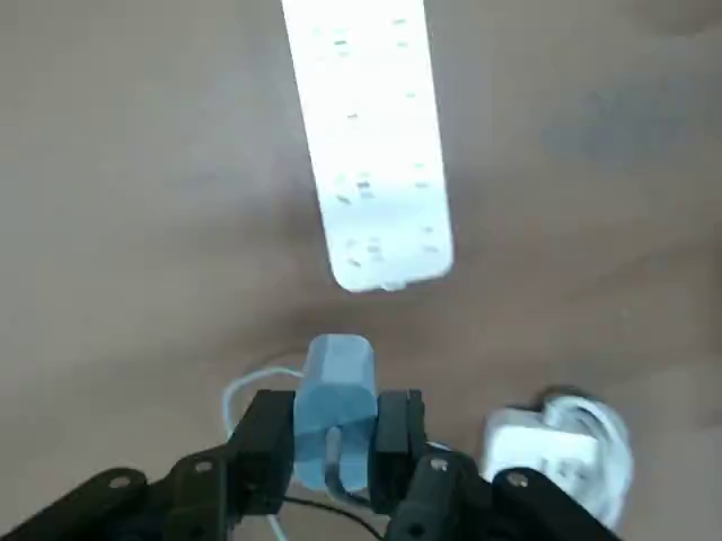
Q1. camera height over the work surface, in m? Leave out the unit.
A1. 0.302

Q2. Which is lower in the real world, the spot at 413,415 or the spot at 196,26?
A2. spot at 196,26

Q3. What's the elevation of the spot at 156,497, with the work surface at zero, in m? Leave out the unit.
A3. 0.219

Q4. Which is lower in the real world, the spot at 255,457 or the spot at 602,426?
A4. spot at 602,426

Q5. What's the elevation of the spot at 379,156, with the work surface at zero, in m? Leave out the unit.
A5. 0.022

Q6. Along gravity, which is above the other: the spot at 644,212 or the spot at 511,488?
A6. spot at 511,488

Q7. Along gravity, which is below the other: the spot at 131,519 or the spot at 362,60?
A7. spot at 362,60

